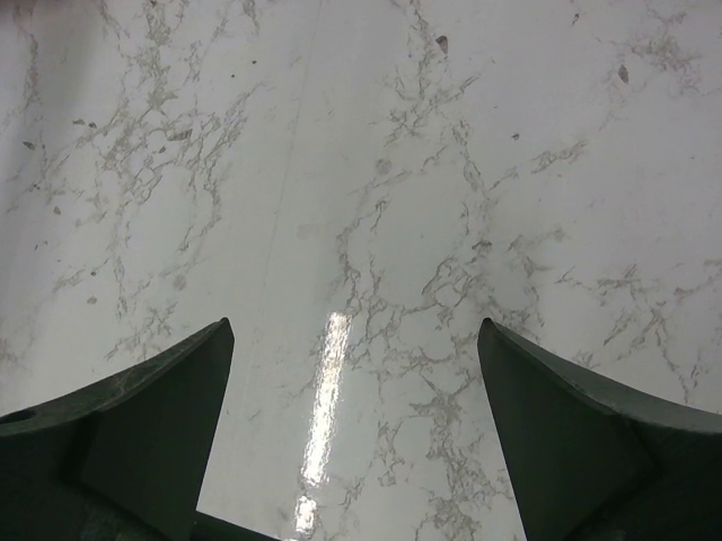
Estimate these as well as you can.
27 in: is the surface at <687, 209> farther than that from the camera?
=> no
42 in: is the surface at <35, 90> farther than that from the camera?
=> no
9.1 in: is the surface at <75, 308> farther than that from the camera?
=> yes
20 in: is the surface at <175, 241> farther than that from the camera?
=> no
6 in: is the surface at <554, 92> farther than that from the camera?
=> yes
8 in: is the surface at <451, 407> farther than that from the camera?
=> yes
